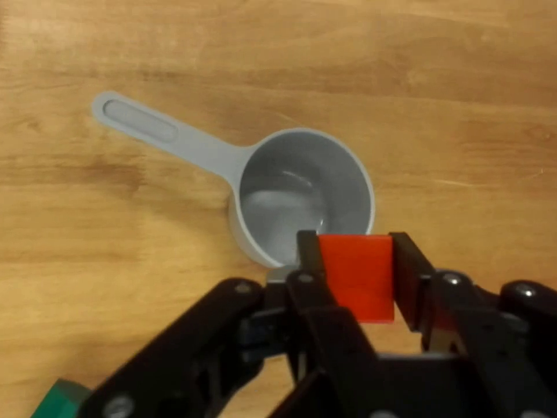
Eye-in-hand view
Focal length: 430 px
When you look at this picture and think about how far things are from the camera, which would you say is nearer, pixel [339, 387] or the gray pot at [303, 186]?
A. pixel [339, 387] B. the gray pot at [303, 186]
A. pixel [339, 387]
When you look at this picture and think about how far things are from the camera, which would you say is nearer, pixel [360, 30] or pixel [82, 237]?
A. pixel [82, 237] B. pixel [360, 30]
A. pixel [82, 237]
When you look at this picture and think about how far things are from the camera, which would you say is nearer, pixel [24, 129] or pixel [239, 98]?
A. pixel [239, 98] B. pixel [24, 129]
B. pixel [24, 129]
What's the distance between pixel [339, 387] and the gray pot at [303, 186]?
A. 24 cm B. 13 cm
A. 24 cm
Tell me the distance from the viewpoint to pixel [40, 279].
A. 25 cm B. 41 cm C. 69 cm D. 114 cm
A. 25 cm
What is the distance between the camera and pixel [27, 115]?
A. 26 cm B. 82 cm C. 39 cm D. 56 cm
A. 26 cm
